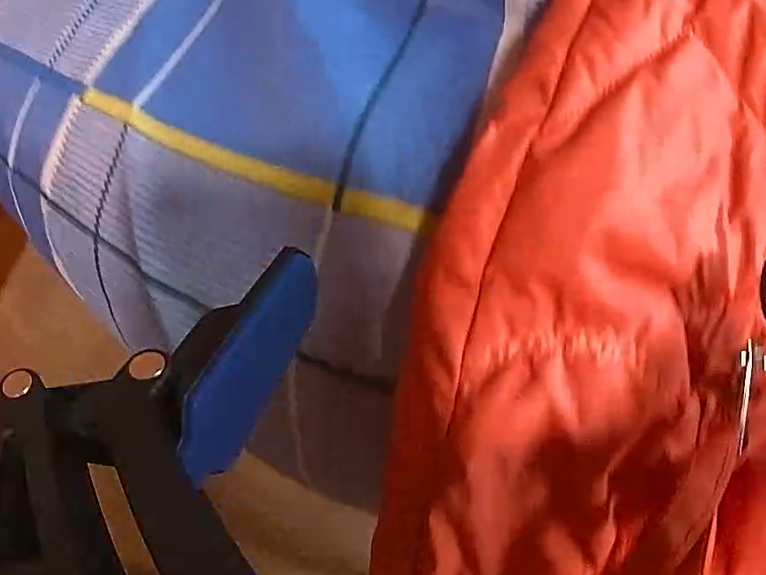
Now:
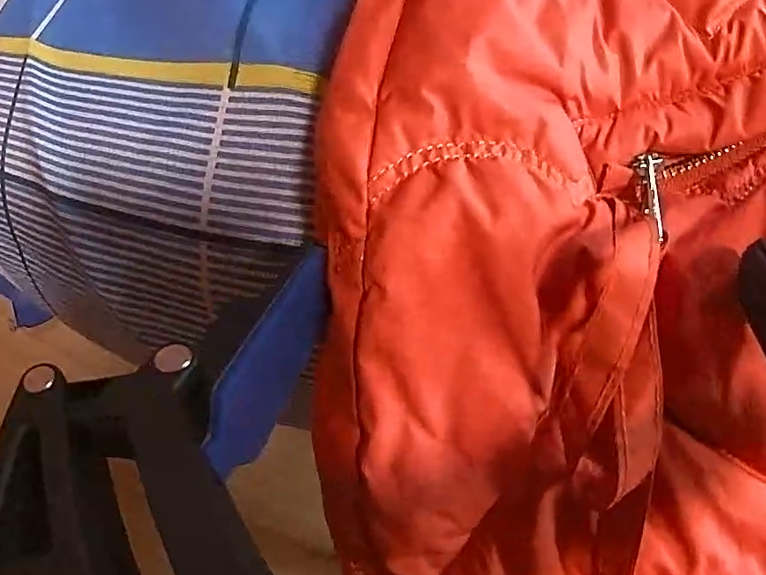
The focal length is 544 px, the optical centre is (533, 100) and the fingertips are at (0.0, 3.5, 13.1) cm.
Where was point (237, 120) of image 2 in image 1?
[338, 246]
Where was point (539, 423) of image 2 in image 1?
out of view
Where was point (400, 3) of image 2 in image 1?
[517, 166]
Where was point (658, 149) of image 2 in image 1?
[761, 341]
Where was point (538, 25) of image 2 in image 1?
[661, 204]
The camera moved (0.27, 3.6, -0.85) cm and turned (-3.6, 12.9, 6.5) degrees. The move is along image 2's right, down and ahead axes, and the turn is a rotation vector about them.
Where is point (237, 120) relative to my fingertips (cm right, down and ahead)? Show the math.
Same point in image 1: (338, 246)
Lens distortion: too large to triangulate
Depth by eye ≈ 14.3 cm
Right of the camera ≈ -8.7 cm
Down from the camera ≈ 0.6 cm
From the fingertips = (right, down, depth) − fingertips = (-8.7, 0.6, 14.3) − (0.0, 3.5, 13.1) = (-8.7, -2.9, 1.2) cm
Between the fingers? no
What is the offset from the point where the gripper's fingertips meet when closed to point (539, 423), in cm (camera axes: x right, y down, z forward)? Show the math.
Same point in image 1: out of view, so can't triangulate
Depth by eye ≈ 10.2 cm
Right of the camera ≈ 0.1 cm
Down from the camera ≈ 6.9 cm
From the fingertips = (right, down, depth) − fingertips = (0.1, 6.9, 10.2) − (0.0, 3.5, 13.1) = (0.1, 3.4, -2.9) cm
Between the fingers? no
